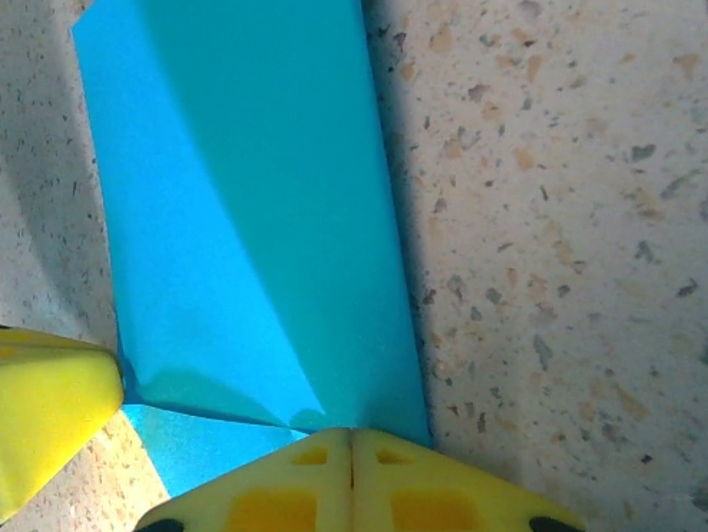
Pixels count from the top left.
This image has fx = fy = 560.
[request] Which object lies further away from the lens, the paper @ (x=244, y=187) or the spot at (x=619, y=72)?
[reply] the paper @ (x=244, y=187)
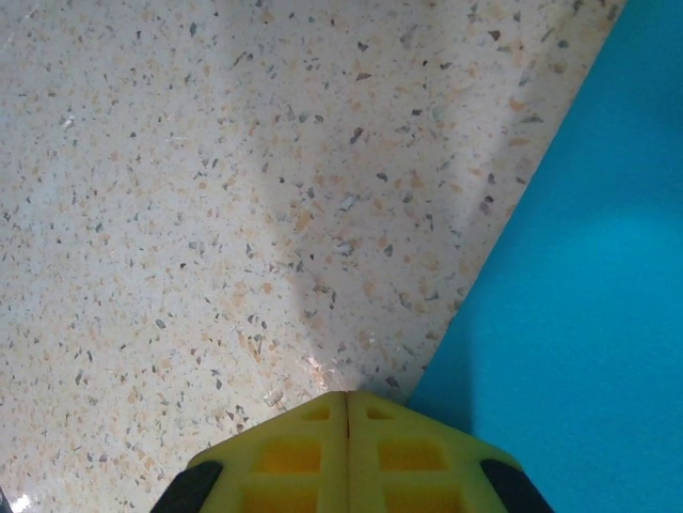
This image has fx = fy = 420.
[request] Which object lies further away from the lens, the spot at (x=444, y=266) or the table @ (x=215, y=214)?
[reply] the table @ (x=215, y=214)
